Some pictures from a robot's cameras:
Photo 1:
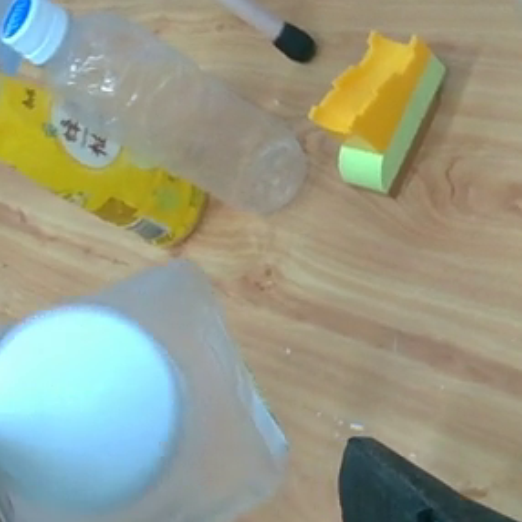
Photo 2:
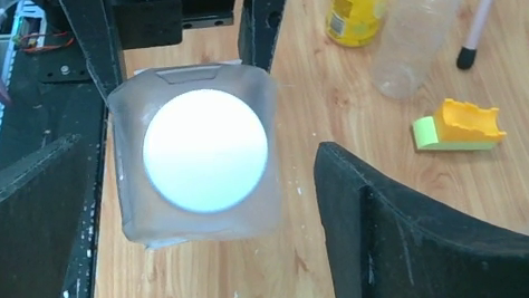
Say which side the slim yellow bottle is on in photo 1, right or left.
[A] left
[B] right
[A] left
